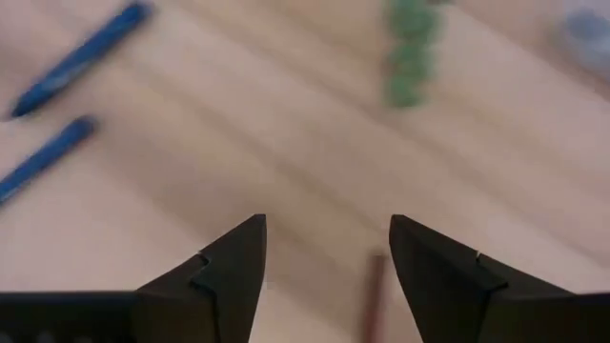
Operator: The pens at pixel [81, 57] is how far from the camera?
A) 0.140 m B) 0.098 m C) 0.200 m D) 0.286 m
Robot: A
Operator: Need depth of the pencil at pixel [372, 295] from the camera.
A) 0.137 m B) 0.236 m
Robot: A
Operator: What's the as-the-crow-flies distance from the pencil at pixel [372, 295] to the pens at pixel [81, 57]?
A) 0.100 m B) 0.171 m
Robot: B
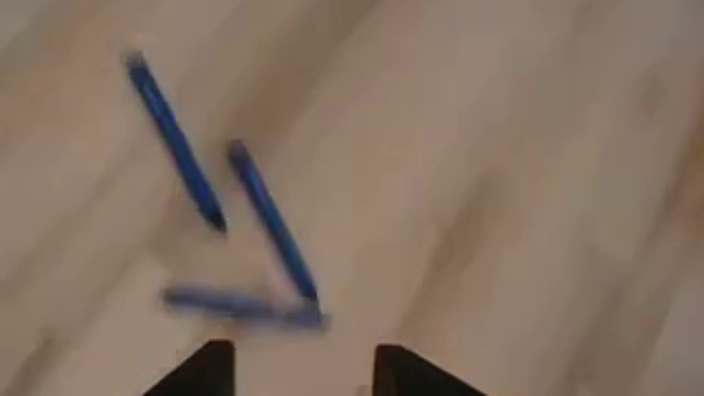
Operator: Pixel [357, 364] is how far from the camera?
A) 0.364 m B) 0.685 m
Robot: A
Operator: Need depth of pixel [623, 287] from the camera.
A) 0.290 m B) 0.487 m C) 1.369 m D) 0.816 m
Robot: B
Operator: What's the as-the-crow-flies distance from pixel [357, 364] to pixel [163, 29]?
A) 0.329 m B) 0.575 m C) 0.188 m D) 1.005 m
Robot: C
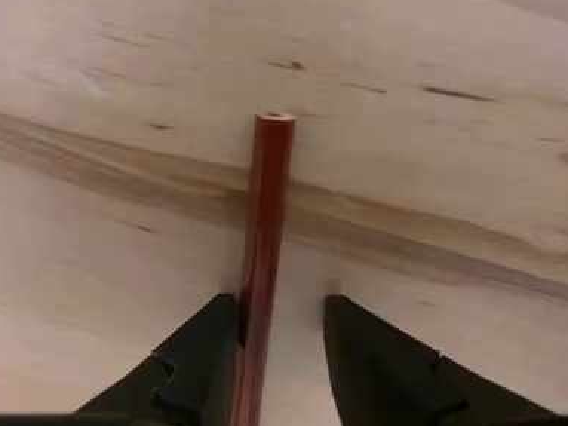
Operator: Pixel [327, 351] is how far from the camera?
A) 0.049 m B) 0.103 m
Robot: B
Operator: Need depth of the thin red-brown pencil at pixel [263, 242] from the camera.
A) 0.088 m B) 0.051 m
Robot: A
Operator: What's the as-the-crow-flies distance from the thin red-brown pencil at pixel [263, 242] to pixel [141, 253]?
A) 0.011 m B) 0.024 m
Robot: B
